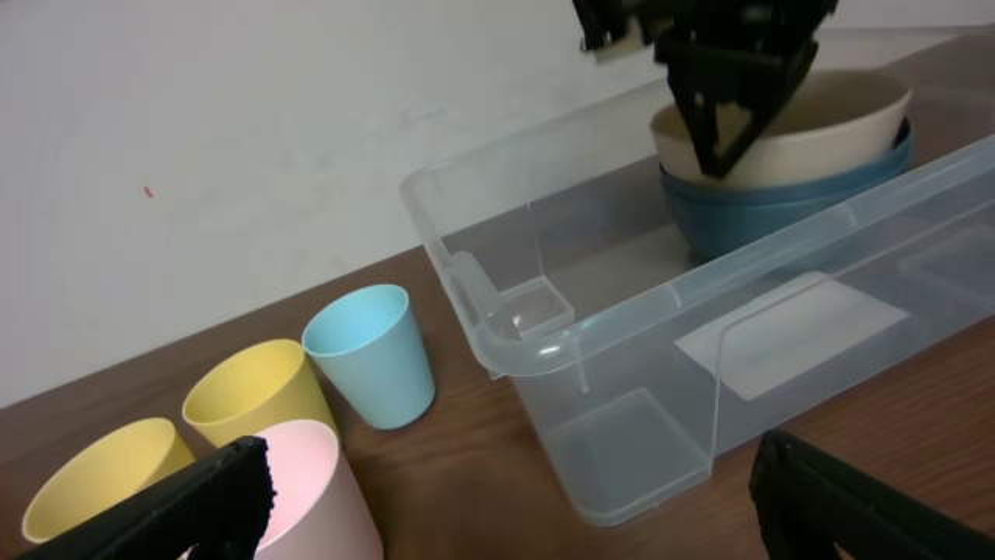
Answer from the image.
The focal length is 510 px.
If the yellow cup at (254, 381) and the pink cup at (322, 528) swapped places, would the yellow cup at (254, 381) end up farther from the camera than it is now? no
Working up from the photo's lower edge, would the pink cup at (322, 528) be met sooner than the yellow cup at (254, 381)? yes
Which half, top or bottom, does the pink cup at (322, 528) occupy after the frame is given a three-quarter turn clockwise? bottom
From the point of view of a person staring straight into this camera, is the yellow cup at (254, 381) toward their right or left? right
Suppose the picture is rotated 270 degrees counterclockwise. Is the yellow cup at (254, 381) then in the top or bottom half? top
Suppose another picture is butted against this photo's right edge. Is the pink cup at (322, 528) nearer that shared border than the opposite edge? no
